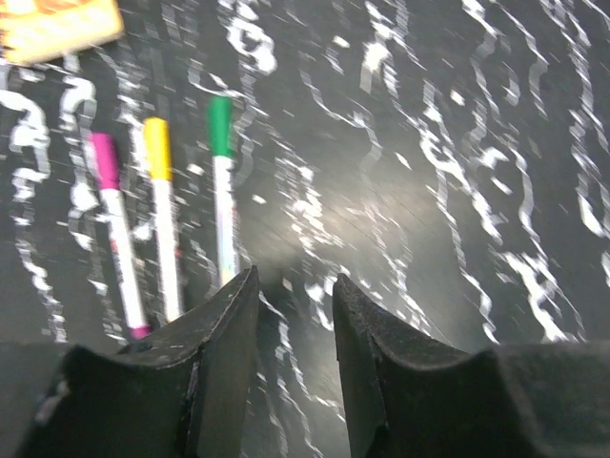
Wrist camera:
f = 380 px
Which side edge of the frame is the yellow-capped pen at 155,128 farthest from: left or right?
right
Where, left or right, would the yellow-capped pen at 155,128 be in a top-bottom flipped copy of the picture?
left
